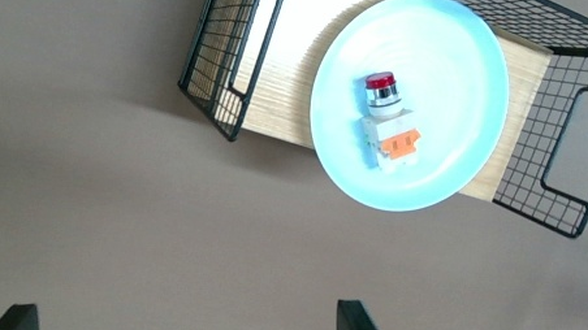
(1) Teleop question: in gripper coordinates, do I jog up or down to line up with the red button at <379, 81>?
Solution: Up.
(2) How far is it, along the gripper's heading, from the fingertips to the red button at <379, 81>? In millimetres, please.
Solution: 245 millimetres.
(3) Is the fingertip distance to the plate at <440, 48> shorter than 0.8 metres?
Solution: Yes.
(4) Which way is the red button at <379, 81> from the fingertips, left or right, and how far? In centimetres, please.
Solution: 13.5 centimetres to the right.
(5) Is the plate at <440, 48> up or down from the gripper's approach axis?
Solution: Up.
